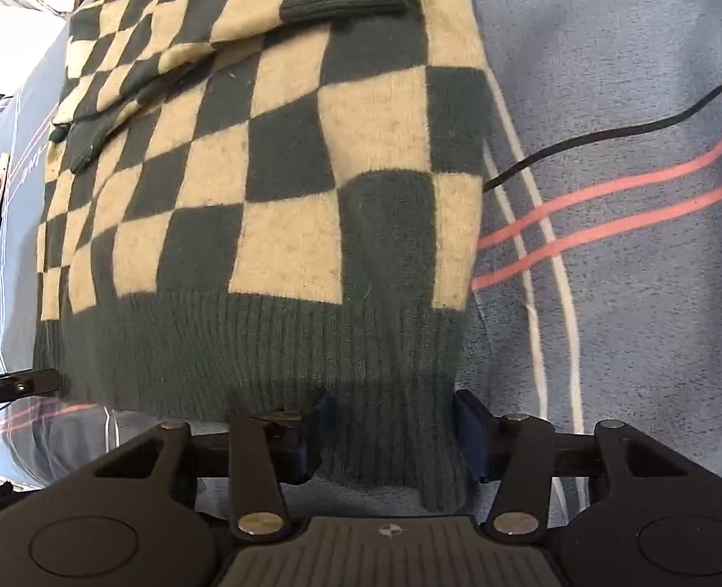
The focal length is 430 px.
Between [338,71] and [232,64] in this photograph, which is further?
[232,64]

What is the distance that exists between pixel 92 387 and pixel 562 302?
0.27 meters

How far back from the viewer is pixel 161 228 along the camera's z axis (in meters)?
0.20

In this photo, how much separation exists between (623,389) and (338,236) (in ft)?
0.35

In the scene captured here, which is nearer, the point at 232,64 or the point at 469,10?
the point at 469,10

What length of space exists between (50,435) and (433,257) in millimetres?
358

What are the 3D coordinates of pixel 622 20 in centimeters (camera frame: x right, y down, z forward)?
(9.5, -10.3, 11.4)

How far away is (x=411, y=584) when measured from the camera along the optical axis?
44 millimetres

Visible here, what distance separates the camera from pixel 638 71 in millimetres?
112

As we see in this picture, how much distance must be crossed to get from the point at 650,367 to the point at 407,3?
0.528 feet

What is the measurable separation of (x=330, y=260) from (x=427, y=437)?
6.8cm

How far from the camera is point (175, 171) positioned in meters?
0.20

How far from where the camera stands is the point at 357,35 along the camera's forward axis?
0.15 meters

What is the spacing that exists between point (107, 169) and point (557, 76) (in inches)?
11.05

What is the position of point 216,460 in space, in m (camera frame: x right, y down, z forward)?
(-0.031, 0.035, 0.083)

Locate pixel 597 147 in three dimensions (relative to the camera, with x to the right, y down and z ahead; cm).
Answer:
(7.7, -4.8, 12.0)

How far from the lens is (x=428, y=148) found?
0.453ft

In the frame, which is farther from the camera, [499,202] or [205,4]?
[205,4]

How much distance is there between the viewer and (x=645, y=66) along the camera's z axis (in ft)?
0.36

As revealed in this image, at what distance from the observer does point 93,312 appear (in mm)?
228

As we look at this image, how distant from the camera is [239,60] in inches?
7.53
